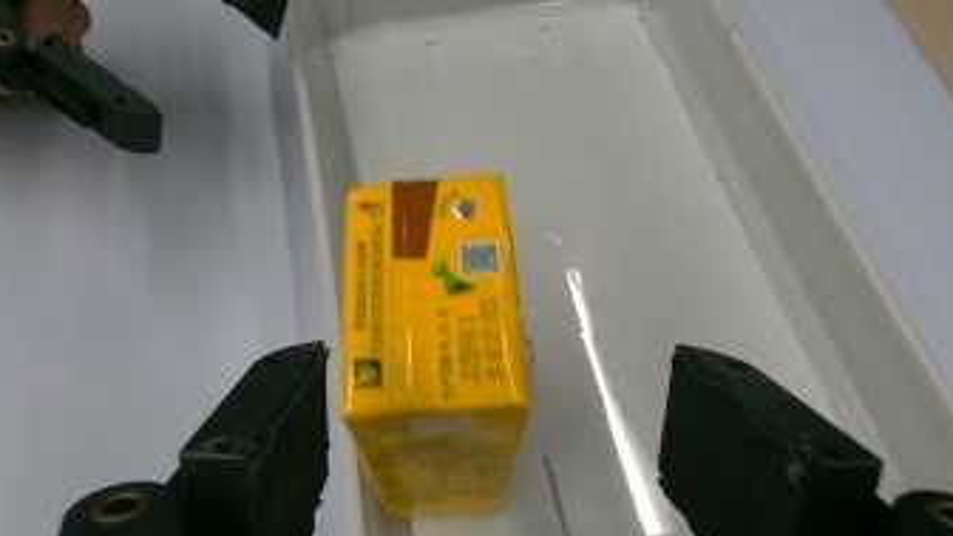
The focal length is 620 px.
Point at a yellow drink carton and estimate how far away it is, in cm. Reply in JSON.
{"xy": [435, 378], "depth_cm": 13.3}
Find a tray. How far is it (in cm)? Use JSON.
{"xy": [602, 100], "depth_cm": 31.5}
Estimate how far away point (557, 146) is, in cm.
30.2
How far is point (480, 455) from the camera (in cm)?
15.9
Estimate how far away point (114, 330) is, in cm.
25.8
